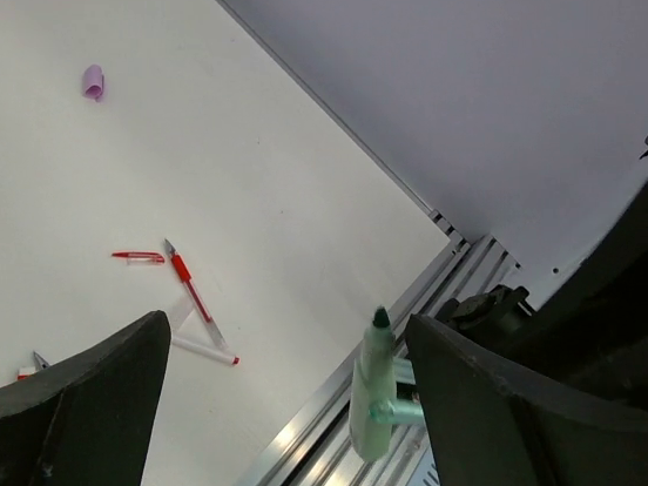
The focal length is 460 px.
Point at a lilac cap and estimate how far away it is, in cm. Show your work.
Location: (94, 83)
Edges: (93, 65), (93, 100)
Span in pixels = 100 - 65 = 35 px
Physical span ≈ 4.3 cm
Distance from the camera = focal length * physical span / span in pixels = 460 * 4.3 / 35 = 56.5 cm
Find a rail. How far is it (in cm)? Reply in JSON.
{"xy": [297, 452], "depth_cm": 43.8}
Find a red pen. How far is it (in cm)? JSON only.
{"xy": [194, 295], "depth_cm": 47.1}
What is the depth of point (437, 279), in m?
0.68
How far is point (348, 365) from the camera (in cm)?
51.8
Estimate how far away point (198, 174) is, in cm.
56.4
